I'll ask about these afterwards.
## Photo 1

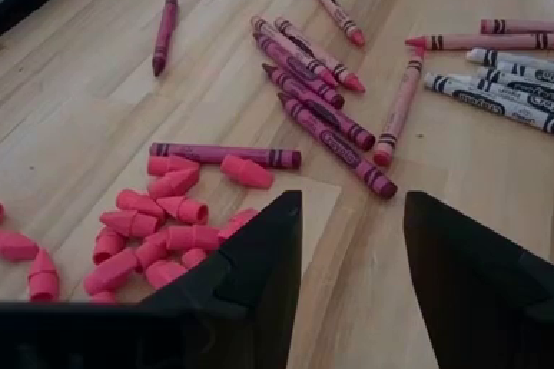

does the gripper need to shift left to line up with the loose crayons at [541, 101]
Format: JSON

{"answer": false}

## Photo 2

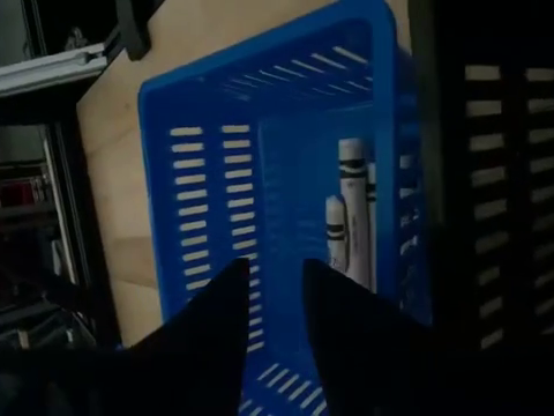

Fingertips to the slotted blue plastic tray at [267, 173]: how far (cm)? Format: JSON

{"answer_cm": 8.4}

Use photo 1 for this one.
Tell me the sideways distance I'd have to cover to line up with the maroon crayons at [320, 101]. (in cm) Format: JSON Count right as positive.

{"right_cm": -0.8}

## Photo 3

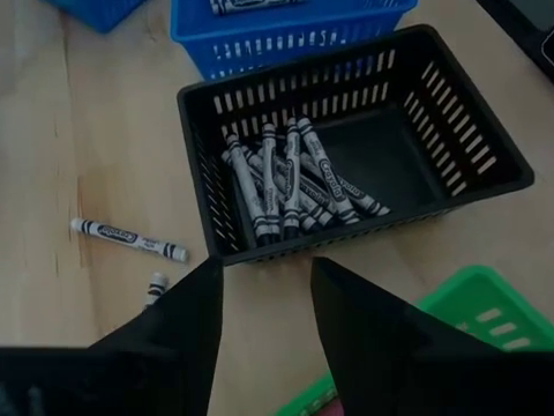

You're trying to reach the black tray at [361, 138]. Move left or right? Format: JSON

{"answer": "right"}

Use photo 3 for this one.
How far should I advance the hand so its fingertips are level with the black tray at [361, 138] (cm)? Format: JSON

{"answer_cm": 15.7}

